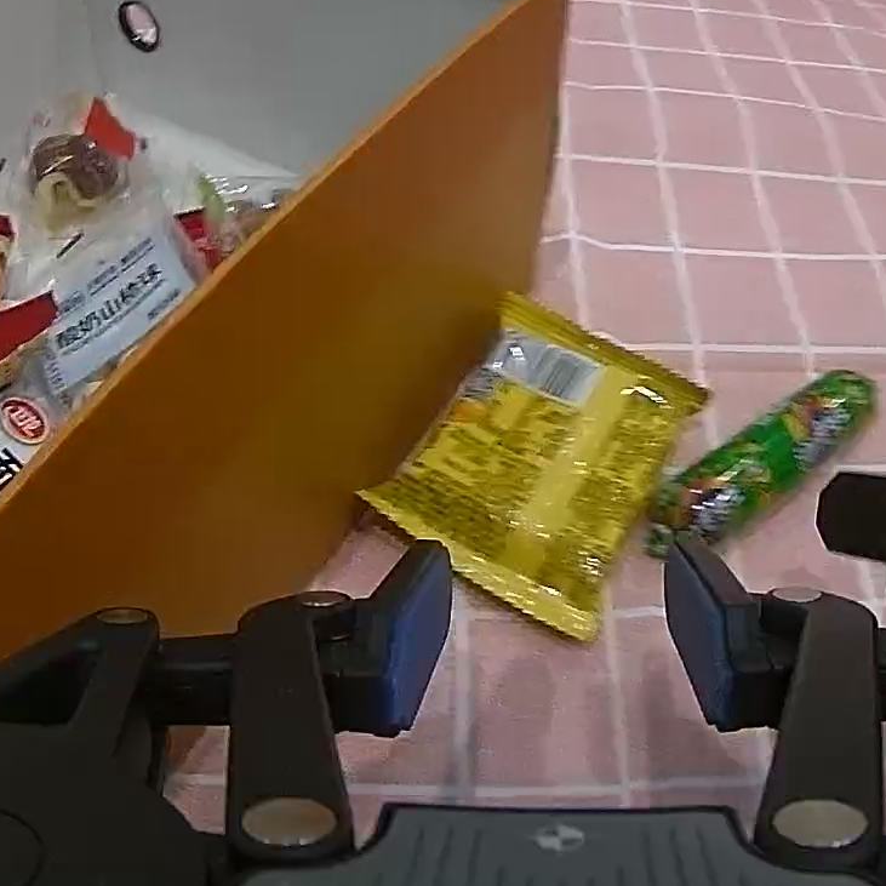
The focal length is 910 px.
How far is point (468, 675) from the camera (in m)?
0.209
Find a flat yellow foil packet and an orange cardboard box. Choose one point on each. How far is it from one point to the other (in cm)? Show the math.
Flat yellow foil packet: pixel (541, 463), depth: about 23.3 cm
Orange cardboard box: pixel (263, 383), depth: about 15.7 cm
Difference across the image: about 5.4 cm
Depth difference = 23.3 - 15.7 = 7.6 cm
Straight-line distance = sqrt(difference across the image^2 + depth difference^2) = sqrt(5.4^2 + 7.6^2) = 9.3 cm
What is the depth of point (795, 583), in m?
0.235
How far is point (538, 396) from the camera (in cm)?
24.5
